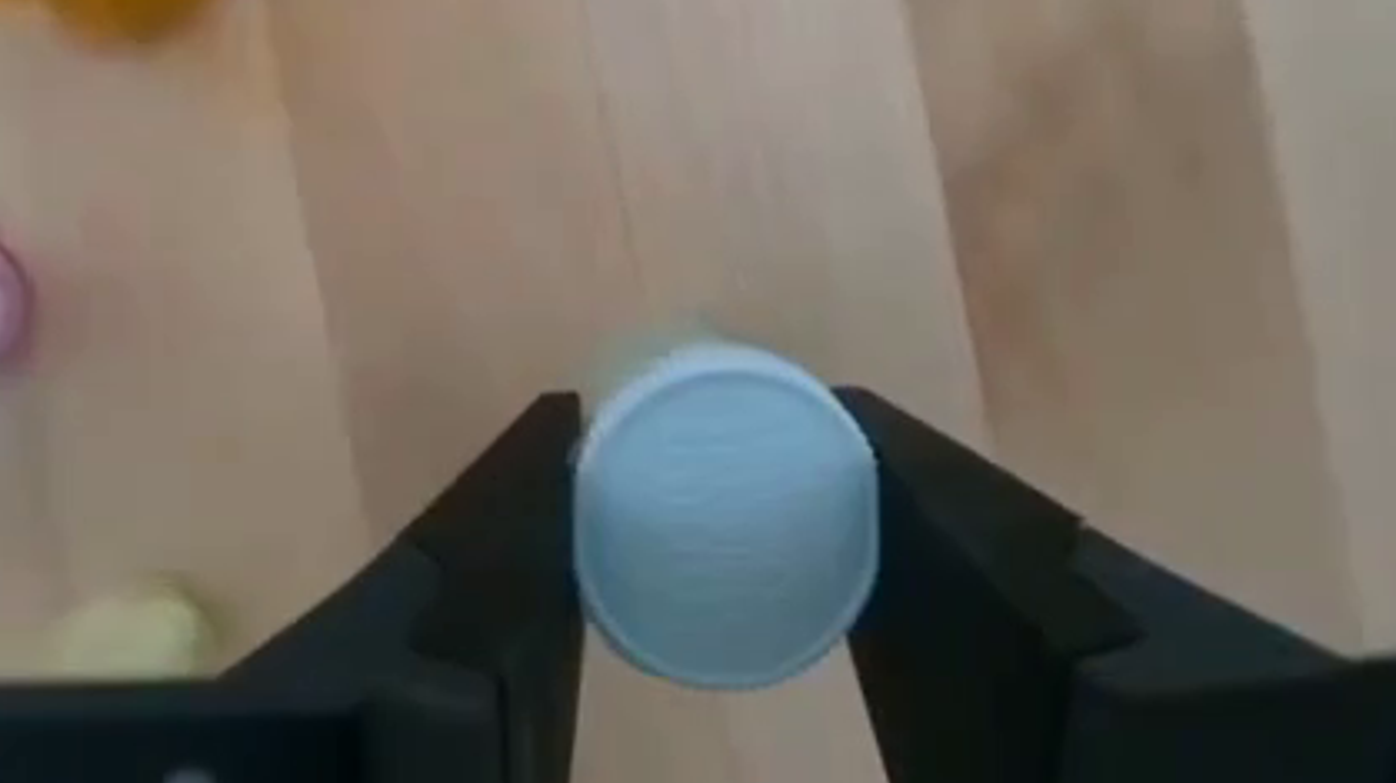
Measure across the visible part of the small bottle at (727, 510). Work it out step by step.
Actual size ≈ 2.8 cm
Edge pixels: (727, 341), (727, 688)
Size in pixels = 688 − 341 = 347 px
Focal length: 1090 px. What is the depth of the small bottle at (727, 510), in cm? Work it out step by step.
Distance from the camera = focal length × actual size / size in pixels = 1090 × 2.8 / 347 = 8.8 cm
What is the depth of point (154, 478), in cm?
16.1
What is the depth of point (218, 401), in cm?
16.1
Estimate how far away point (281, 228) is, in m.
0.159
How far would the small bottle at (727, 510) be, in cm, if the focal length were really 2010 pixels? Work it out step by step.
Distance from the camera = focal length × actual size / size in pixels = 2010 × 2.8 / 347 = 16.2 cm
